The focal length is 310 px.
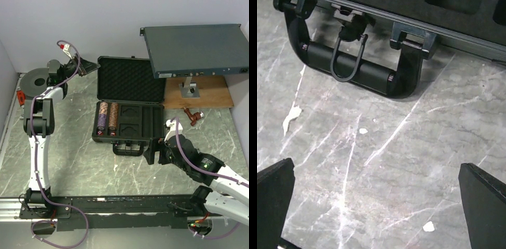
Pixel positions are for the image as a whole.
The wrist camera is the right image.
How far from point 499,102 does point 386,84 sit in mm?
97

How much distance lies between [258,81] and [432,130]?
0.201 metres

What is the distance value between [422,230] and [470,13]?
18.6cm

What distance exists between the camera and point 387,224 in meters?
0.284

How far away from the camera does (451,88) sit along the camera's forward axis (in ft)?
0.891

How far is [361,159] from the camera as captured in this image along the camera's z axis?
296mm

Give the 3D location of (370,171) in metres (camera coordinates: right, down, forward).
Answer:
(-0.010, 0.045, 0.293)

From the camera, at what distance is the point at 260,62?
1.127 feet

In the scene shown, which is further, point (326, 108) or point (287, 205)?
point (326, 108)

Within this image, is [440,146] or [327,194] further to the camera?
[327,194]

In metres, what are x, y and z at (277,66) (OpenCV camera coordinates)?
(-0.112, -0.063, 0.335)

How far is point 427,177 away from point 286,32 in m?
0.213

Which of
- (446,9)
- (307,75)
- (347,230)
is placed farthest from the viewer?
(307,75)

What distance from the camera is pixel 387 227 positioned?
284mm

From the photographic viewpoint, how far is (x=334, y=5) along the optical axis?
0.254m

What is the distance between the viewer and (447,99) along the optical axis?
0.272 meters

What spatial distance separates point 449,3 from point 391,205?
0.179 meters

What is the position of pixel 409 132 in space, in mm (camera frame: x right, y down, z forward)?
(26, 8, 282)

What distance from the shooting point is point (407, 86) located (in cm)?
26.7

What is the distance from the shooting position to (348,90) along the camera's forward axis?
1.000 ft

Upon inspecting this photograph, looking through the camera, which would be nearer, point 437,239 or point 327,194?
point 437,239

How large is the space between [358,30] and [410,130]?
0.324 feet

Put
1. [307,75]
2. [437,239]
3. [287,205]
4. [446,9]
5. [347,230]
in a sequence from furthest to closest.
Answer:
1. [307,75]
2. [347,230]
3. [437,239]
4. [446,9]
5. [287,205]
